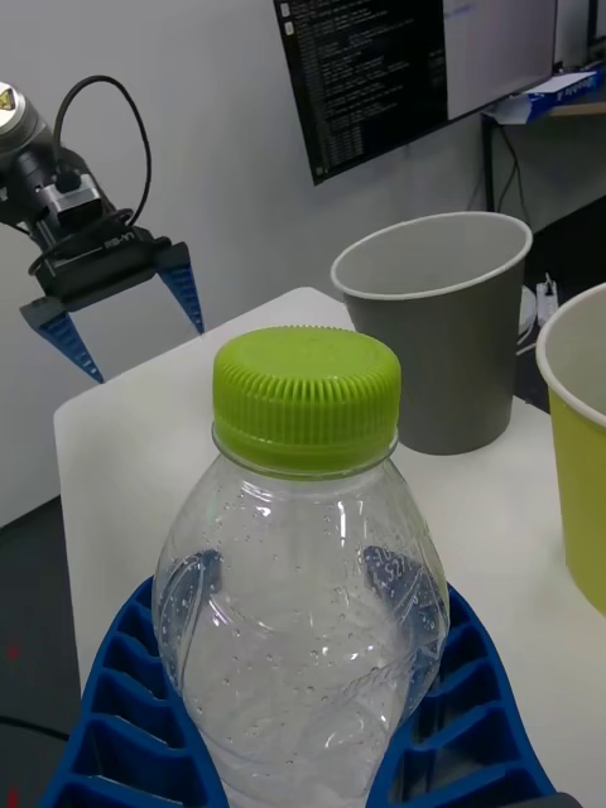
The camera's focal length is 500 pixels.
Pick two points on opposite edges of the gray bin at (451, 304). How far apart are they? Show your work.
Physical size: about 27.7 cm
Edge pixels: (416, 220), (505, 429)
Size in pixels = sqrt((505 - 416)^2 + (429 - 220)^2) = 227 px
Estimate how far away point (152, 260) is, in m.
0.52
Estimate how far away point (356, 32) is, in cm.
145.7
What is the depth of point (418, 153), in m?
2.10
